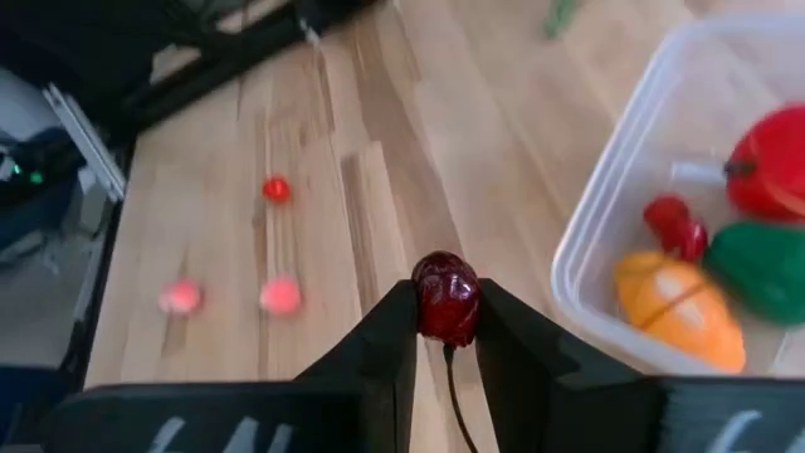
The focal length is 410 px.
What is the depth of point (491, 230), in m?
0.30
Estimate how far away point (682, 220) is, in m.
0.22
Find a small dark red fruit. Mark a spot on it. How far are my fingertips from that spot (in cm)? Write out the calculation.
Where the fingertips would meet: at (450, 297), depth ≈ 10.9 cm
Small dark red fruit: at (448, 298), depth ≈ 9.6 cm
Forward = object depth - fingertip depth = 9.6 - 10.9 = -1.3 cm
Right of the fingertips ≈ -0.2 cm
Down from the fingertips ≈ -0.2 cm
Straight-line distance = sqrt(forward^2 + right^2 + down^2) = sqrt((-1.3)^2 + (-0.2)^2 + (-0.2)^2) = 1.3 cm
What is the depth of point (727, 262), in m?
0.20
